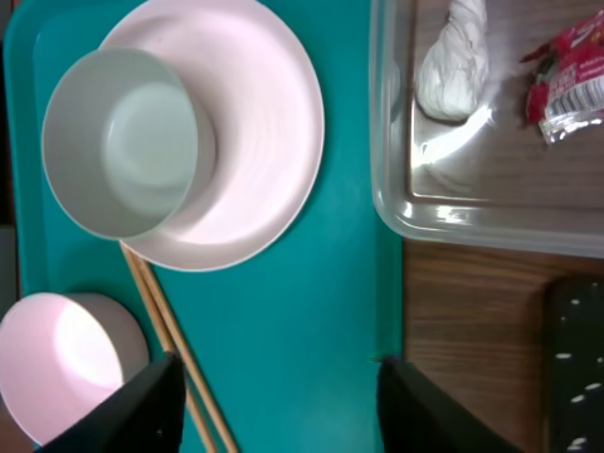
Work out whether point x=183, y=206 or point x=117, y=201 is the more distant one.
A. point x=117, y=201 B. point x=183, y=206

A

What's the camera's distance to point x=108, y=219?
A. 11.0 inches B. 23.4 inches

A

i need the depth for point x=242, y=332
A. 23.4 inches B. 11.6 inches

B

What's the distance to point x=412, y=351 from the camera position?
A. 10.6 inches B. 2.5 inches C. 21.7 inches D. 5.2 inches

A

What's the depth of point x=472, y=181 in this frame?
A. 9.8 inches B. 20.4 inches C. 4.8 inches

A

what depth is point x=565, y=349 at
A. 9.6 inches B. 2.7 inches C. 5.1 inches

A

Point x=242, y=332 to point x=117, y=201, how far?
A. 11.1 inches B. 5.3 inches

B

